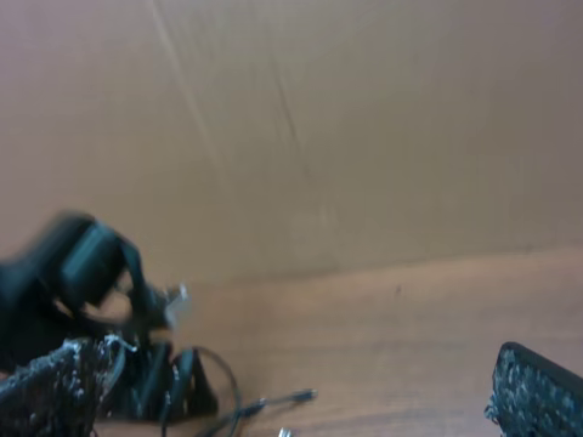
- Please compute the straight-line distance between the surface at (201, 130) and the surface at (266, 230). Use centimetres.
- 19.3cm
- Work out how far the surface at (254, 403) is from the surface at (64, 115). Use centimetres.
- 53.6cm
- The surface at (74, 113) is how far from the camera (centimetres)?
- 64.2cm
